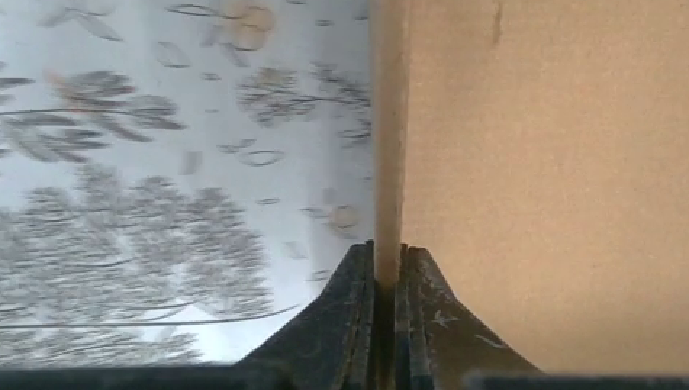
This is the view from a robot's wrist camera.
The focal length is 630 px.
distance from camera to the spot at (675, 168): 0.180m
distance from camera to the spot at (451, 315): 0.096m
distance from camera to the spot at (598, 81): 0.170m
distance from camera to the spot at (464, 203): 0.182m
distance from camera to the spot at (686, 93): 0.172m
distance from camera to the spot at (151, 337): 0.205m
